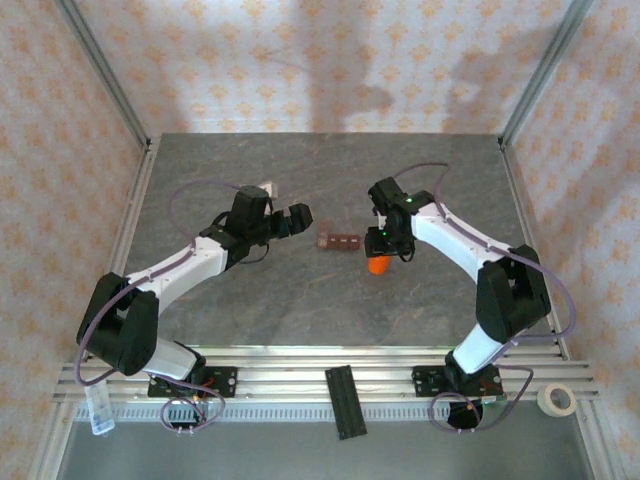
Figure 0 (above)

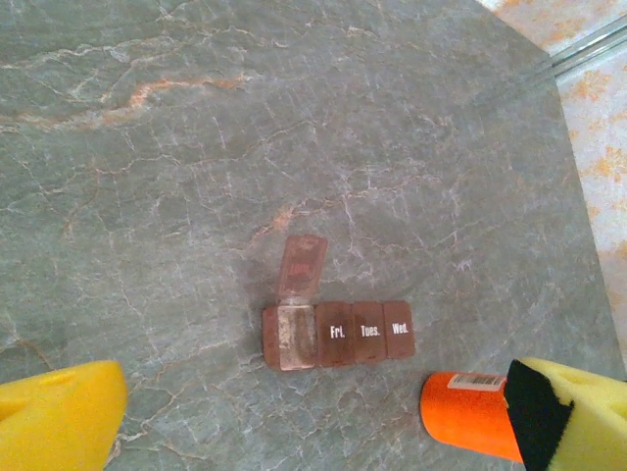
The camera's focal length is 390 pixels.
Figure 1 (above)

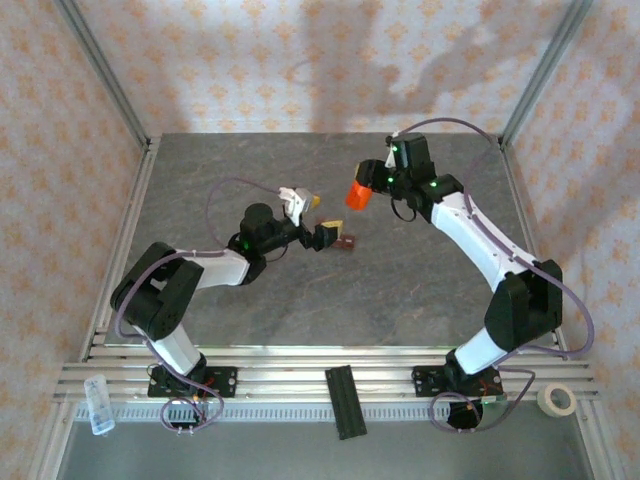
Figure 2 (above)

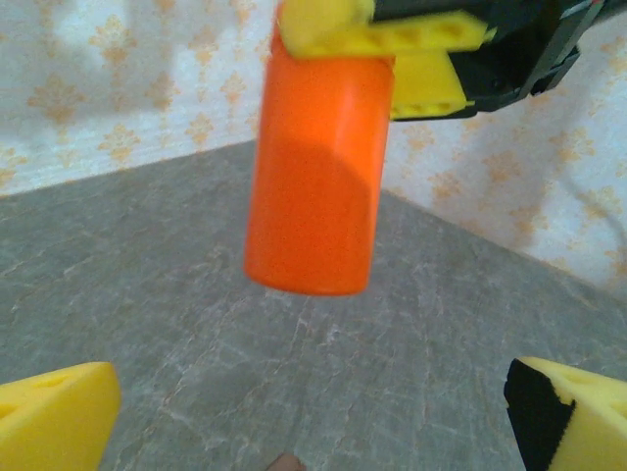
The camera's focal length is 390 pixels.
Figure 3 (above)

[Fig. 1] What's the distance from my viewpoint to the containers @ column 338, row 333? 240 millimetres or so.
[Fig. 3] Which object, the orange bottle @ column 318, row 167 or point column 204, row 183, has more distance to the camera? point column 204, row 183
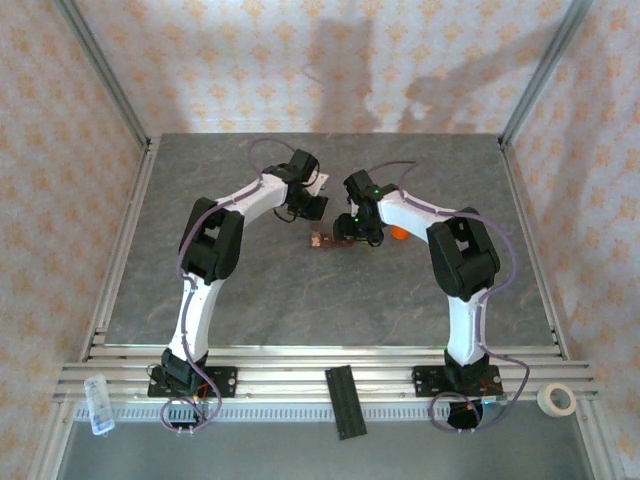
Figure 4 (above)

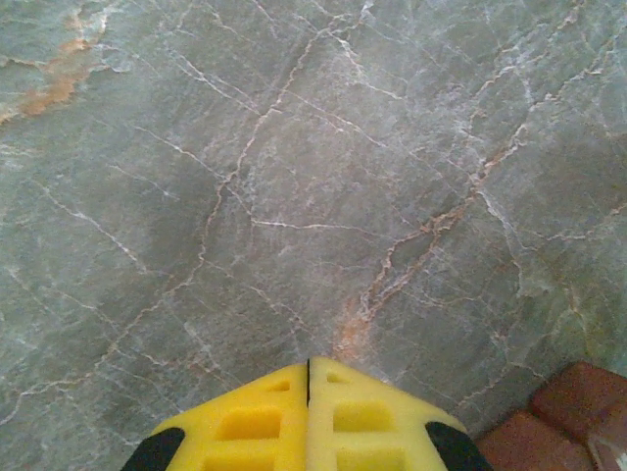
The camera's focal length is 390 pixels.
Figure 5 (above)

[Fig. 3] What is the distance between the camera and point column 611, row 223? 551 millimetres, roughly.
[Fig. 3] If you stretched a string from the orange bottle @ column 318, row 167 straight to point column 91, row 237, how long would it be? About 344 millimetres.
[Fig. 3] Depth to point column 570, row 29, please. About 120 millimetres.
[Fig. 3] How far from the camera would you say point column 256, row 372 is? 300 millimetres from the camera.
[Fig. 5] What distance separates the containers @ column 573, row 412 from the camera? Around 118 millimetres.
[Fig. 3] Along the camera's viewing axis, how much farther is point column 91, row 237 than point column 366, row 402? It's 94 millimetres farther away.
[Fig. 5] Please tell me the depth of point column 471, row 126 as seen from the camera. It's roughly 119 millimetres from the lens.
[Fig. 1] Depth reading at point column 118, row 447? Roughly 181 millimetres.
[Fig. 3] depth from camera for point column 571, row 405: Looks like 70 millimetres.
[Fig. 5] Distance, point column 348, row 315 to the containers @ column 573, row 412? 77 millimetres
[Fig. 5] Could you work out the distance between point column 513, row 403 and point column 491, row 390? Approximately 12 millimetres.
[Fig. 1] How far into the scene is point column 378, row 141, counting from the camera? 339 millimetres or so.
